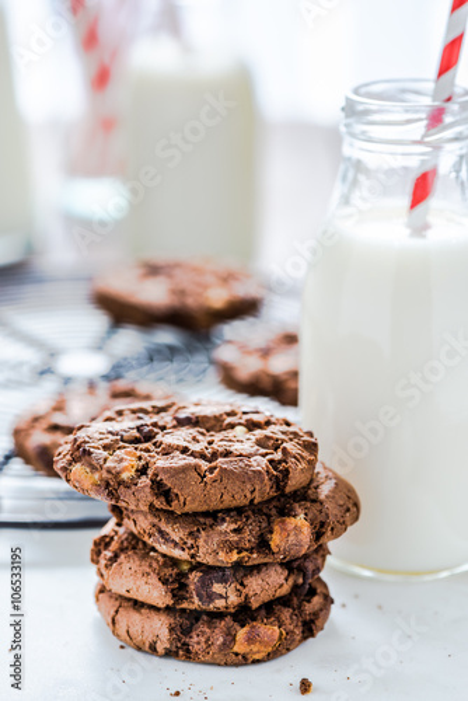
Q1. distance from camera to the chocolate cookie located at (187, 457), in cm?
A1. 44.1cm

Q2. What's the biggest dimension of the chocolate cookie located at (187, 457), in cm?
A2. 7.4cm

